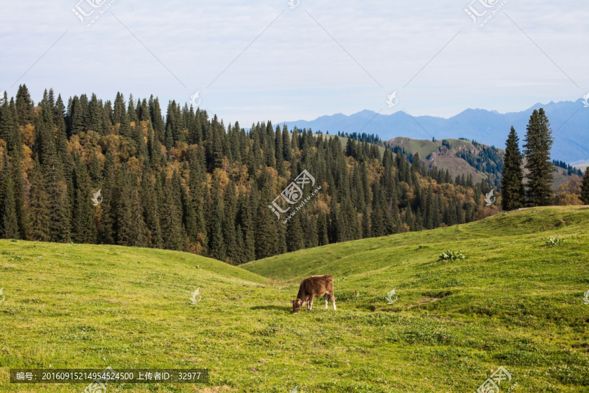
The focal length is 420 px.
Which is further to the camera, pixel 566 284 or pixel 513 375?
pixel 566 284

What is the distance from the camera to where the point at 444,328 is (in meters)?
21.7

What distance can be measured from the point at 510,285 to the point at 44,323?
27551 mm

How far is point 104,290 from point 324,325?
17.9 m

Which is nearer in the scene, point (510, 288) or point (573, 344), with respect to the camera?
point (573, 344)

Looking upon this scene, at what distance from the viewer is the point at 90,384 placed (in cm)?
1368

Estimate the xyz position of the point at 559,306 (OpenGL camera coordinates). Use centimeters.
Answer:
(1417, -585, -2220)

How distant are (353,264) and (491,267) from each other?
2760 cm

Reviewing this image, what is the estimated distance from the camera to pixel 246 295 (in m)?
35.2

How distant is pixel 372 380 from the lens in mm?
15336

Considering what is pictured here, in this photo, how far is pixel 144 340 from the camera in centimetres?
1914

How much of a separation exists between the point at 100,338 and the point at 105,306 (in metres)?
7.45

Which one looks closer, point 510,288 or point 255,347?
point 255,347

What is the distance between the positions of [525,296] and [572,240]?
43.7 feet

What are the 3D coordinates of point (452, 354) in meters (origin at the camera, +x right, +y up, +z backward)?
(6.85, -6.85, -18.03)

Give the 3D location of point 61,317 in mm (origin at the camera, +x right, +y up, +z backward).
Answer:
(-12605, -6542, -22531)

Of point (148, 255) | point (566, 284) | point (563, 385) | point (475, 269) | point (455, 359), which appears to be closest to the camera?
point (563, 385)

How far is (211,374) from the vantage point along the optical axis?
50.2 feet

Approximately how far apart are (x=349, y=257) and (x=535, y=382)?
49720 mm

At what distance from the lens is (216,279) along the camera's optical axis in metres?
44.9

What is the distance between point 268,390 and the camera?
14180 mm

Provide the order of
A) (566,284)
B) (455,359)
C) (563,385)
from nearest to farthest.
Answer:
(563,385), (455,359), (566,284)

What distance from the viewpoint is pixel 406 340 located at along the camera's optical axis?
2034 cm
